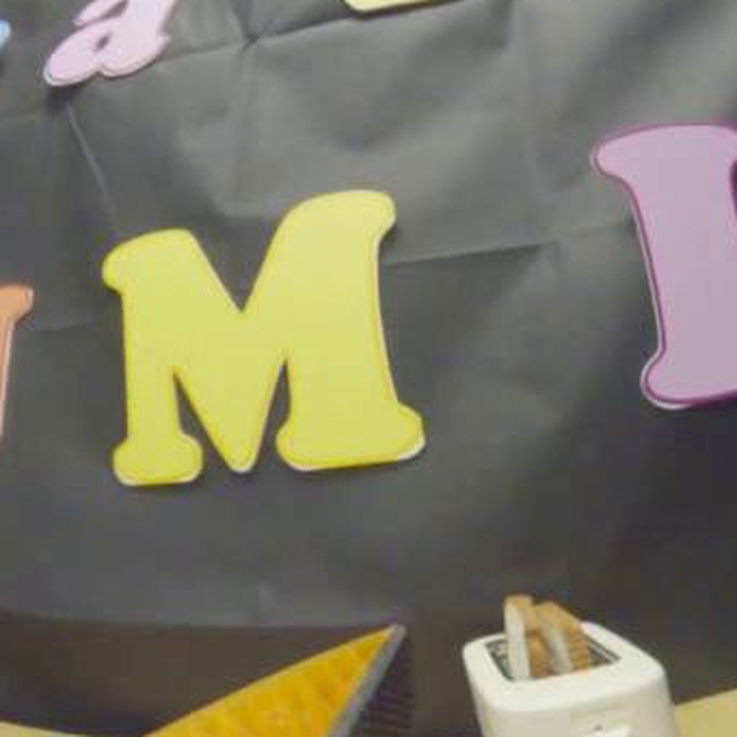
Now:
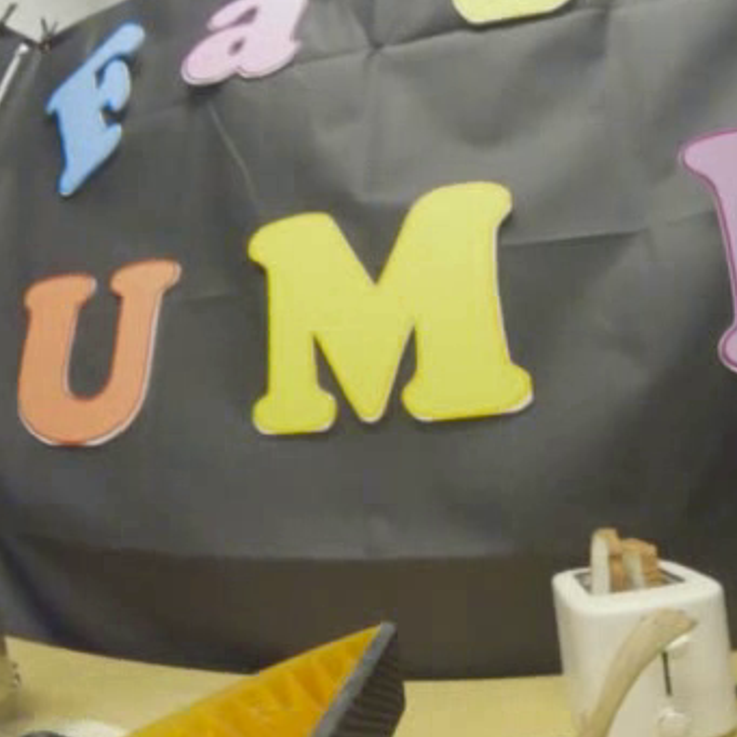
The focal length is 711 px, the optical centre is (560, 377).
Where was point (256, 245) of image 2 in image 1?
[109, 266]
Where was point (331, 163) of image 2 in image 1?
[195, 171]
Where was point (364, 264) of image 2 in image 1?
[228, 287]
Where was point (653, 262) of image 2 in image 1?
[561, 280]
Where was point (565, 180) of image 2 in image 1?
[457, 187]
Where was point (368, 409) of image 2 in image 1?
[238, 456]
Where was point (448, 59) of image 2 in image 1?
[330, 51]
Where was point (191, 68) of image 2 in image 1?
[53, 67]
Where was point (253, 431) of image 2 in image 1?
[114, 481]
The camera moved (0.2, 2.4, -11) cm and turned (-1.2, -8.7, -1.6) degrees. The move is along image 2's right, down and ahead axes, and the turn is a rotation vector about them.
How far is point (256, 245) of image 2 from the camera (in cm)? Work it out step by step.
Same point in image 1: (109, 266)
Lens distortion: too large to triangulate
Depth by eye ~ 87.0 cm
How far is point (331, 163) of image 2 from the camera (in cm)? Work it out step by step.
Same point in image 1: (195, 171)
Lens distortion: too large to triangulate
Depth by eye ~ 87.6 cm
